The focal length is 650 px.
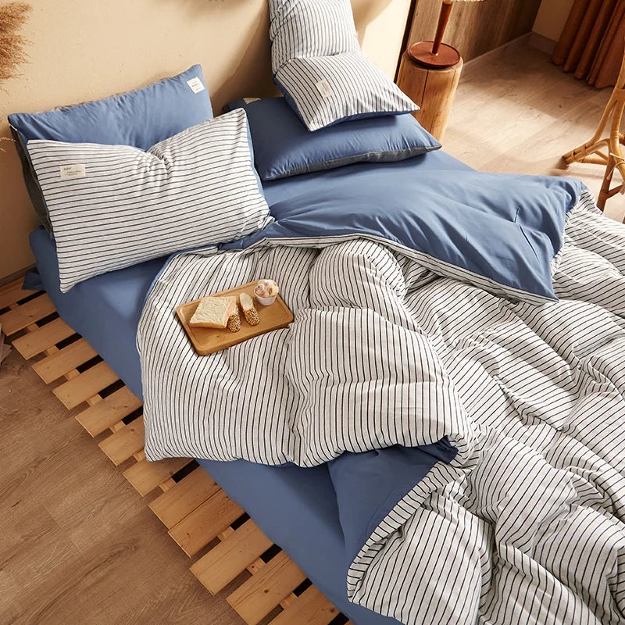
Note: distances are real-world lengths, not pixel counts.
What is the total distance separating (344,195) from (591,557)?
1185 millimetres

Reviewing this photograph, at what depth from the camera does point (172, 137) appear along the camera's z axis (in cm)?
205

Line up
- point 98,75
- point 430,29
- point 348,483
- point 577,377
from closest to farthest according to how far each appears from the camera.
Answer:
1. point 348,483
2. point 577,377
3. point 98,75
4. point 430,29

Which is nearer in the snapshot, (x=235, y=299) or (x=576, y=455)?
(x=576, y=455)

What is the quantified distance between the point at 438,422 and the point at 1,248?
5.30 feet

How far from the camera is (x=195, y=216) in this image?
192 centimetres

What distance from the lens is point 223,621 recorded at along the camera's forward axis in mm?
1586

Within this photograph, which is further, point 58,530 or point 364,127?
point 364,127

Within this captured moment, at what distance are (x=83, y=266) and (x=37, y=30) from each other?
70 centimetres

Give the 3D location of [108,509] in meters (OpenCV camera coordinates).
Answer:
(-0.55, 0.53, 1.76)

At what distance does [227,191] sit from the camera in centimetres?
197

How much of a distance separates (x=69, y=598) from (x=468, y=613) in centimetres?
97

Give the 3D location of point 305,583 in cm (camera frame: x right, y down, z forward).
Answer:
(-2, 70, 167)

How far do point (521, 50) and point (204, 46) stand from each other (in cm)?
263

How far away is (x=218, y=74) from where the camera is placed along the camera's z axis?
8.08 ft

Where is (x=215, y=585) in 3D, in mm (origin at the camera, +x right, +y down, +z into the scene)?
(-244, 685, 1629)

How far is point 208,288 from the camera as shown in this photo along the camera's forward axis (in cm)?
186

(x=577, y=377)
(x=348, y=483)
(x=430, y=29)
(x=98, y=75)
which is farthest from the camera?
(x=430, y=29)

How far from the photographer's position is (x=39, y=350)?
2.11 m

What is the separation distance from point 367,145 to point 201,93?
24.1 inches

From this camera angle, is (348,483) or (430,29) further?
(430,29)

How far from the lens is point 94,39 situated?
6.64ft

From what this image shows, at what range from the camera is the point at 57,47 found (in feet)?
6.39
